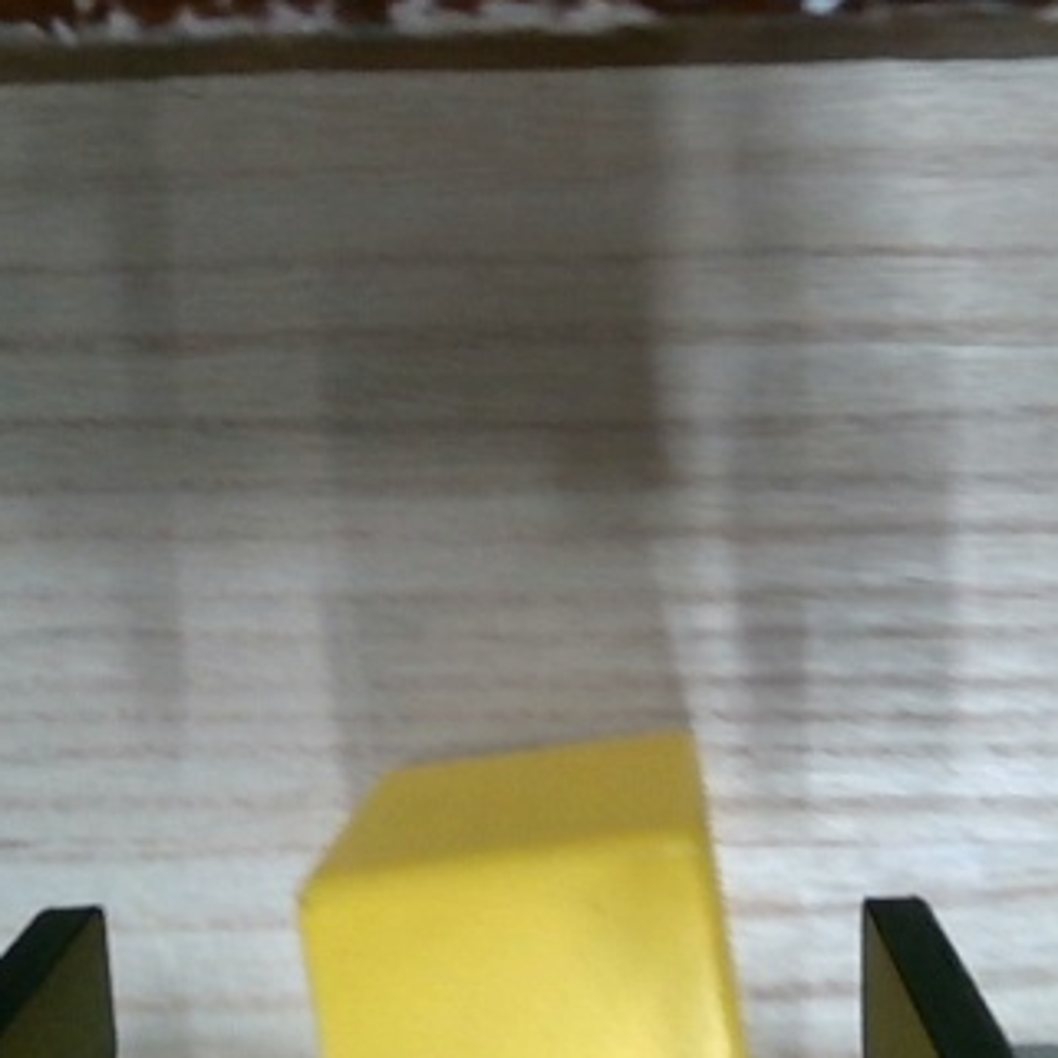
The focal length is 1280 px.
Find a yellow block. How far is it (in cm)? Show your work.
Location: (538, 1000)
Endpoints: (321, 1047), (734, 978)
Span in pixels = sqrt((734 - 321)^2 + (1047 - 978)^2) = 419 px
Real span ≈ 4.8 cm
Depth = focal length * real span / span in pixels = 1280 * 4.8 / 419 = 14.7 cm
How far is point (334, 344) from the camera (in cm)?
19.3
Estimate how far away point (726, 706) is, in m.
0.192
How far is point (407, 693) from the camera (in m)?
0.194
